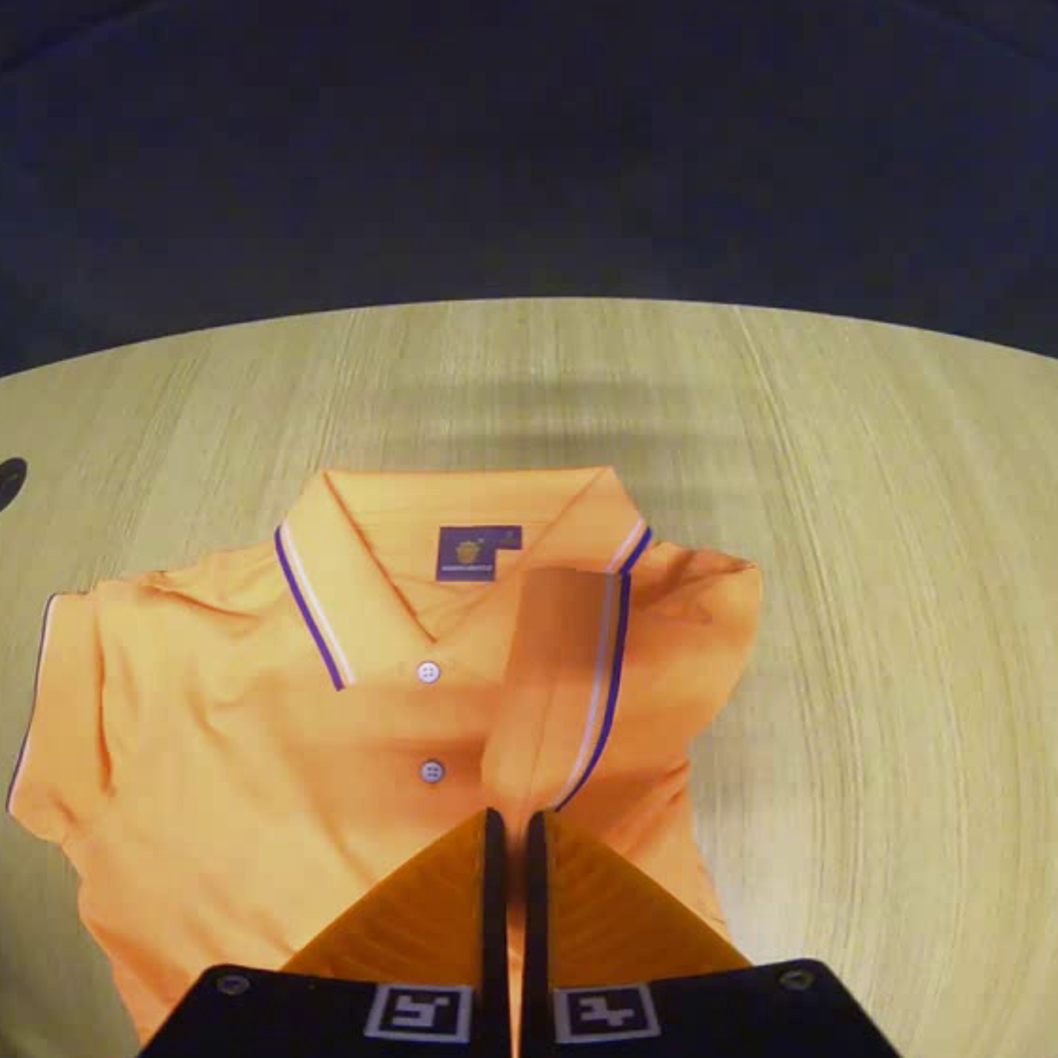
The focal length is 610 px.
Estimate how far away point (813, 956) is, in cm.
19.2
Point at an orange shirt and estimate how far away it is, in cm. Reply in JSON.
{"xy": [463, 652], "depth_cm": 26.2}
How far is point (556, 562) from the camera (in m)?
0.282
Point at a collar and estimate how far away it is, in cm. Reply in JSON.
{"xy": [597, 539], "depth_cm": 28.6}
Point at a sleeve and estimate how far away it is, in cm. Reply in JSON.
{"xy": [59, 775], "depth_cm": 23.4}
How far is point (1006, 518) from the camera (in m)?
0.283
